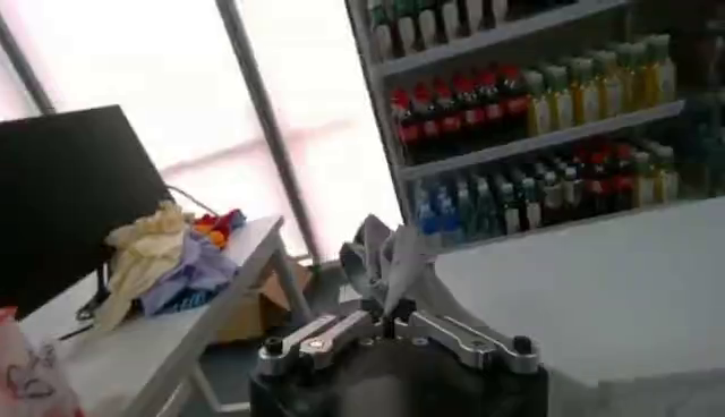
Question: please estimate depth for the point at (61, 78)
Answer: 202.8 cm

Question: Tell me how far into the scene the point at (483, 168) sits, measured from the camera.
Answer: 148.5 cm

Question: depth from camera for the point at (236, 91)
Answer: 193.7 cm

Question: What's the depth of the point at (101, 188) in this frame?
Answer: 82.5 cm

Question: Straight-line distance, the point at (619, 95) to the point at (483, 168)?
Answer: 49.6 cm

